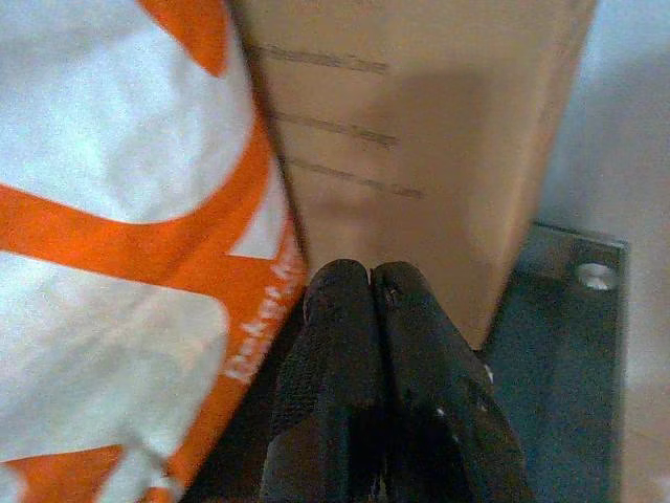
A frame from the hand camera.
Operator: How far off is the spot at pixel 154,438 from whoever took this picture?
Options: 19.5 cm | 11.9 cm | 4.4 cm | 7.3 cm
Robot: 19.5 cm
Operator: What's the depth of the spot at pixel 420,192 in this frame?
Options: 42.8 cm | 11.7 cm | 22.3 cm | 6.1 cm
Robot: 22.3 cm
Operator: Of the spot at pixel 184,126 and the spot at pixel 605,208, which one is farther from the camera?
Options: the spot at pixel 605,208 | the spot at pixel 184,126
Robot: the spot at pixel 605,208
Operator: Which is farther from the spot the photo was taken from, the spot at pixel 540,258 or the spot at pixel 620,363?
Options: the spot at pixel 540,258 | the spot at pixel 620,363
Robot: the spot at pixel 540,258
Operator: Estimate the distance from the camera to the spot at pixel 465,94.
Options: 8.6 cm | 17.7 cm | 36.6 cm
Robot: 17.7 cm
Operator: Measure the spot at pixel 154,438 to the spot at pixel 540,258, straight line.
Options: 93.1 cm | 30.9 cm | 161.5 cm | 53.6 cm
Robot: 30.9 cm
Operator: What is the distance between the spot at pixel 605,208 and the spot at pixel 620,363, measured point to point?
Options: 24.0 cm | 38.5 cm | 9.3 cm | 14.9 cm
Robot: 14.9 cm
